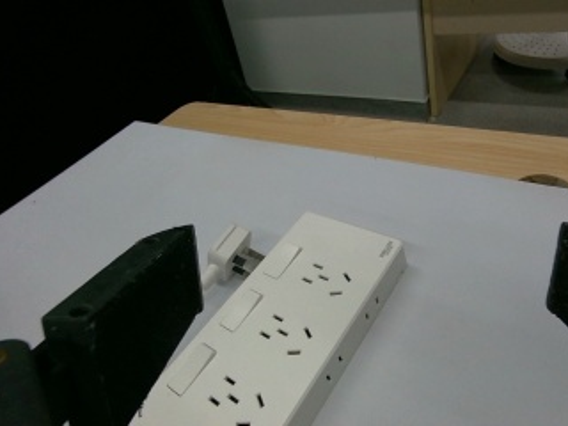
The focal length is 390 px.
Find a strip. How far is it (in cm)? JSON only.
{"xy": [274, 341], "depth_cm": 22.5}
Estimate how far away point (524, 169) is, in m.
0.351
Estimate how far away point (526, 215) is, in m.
0.286
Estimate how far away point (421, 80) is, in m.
1.442
